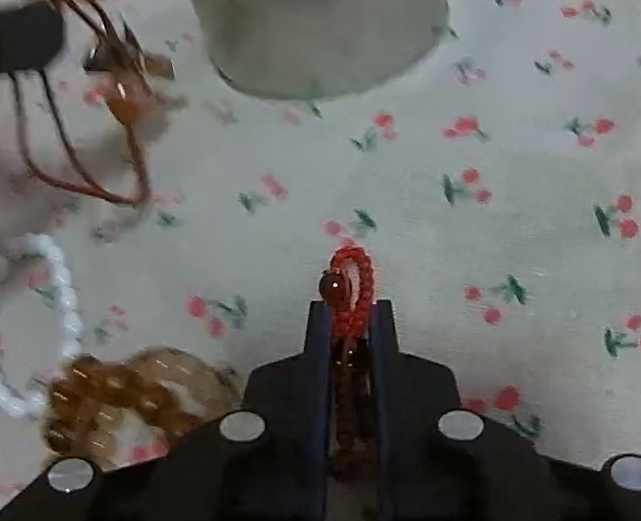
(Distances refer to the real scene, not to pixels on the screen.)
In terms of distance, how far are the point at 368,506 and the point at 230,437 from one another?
5.2 centimetres

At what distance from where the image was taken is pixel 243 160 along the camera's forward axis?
6.91 inches

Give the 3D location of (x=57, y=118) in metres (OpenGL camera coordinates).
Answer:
(-0.116, 0.058, -0.216)

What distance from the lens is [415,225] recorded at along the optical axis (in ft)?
0.464

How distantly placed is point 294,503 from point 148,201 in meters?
0.129

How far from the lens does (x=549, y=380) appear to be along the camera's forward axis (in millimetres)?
115

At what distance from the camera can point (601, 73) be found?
153 millimetres

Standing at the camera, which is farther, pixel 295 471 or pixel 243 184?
pixel 243 184

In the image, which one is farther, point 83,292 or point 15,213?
point 15,213

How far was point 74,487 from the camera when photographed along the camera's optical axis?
0.070m

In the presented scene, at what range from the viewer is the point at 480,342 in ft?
0.409

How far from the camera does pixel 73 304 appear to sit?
0.556 feet

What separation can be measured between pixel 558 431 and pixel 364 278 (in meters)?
0.059

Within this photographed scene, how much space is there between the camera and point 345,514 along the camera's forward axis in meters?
0.118

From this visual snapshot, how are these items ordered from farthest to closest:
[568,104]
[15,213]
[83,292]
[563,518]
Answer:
[15,213] → [83,292] → [568,104] → [563,518]

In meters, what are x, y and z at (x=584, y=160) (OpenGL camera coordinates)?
(0.069, 0.025, -0.131)

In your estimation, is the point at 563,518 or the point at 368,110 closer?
the point at 563,518

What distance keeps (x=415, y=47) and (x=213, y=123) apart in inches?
3.04

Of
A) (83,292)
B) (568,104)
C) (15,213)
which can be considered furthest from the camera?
(15,213)

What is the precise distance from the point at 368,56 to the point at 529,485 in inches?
5.86

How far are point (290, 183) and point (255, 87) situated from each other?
0.166 ft

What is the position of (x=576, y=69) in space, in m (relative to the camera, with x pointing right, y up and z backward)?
(0.084, 0.061, -0.158)

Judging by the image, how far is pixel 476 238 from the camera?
5.31 inches
